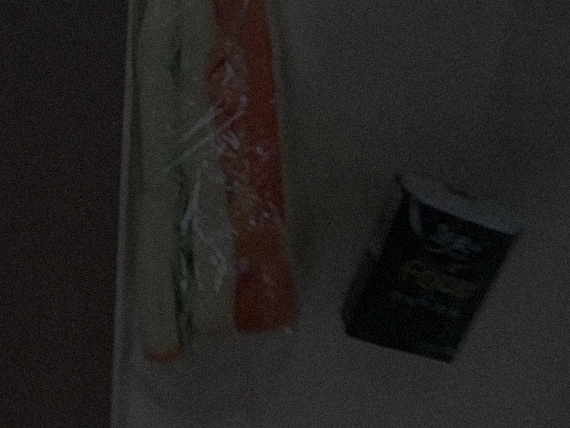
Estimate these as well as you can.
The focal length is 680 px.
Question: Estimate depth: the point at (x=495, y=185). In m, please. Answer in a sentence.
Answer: In this image, the depth of the point at (x=495, y=185) is roughly 0.298 metres.

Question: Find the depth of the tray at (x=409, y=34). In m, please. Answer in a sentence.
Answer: The z-distance from the camera to the tray at (x=409, y=34) is 0.271 metres.

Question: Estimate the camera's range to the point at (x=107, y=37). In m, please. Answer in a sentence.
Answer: From the viewpoint of this photo, the point at (x=107, y=37) is 0.271 metres away.

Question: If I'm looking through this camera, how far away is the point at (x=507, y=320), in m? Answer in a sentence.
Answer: From where the picture was taken, the point at (x=507, y=320) is about 0.327 metres away.

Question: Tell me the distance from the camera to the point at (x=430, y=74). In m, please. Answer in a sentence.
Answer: From the look of it, the point at (x=430, y=74) is 0.278 metres from the camera.

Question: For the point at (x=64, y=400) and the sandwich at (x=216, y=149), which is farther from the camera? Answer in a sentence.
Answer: When the point at (x=64, y=400) and the sandwich at (x=216, y=149) are compared by camera distance, the farther is the point at (x=64, y=400).

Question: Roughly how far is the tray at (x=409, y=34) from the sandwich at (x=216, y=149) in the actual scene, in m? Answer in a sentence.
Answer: The tray at (x=409, y=34) and the sandwich at (x=216, y=149) are 0.100 metres apart.

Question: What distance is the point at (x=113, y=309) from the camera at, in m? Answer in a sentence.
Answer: The point at (x=113, y=309) appears at a camera distance of 0.323 metres.

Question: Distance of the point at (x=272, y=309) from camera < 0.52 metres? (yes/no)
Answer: yes

